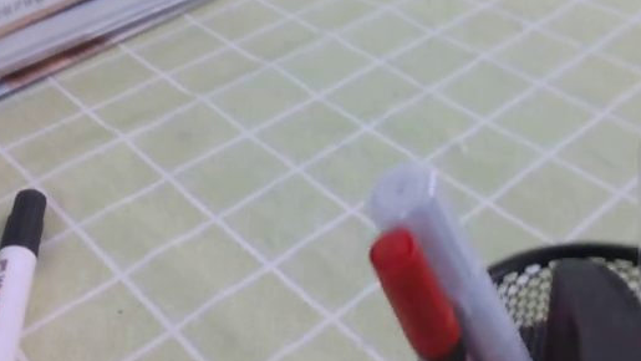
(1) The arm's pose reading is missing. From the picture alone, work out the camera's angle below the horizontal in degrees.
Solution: 42 deg
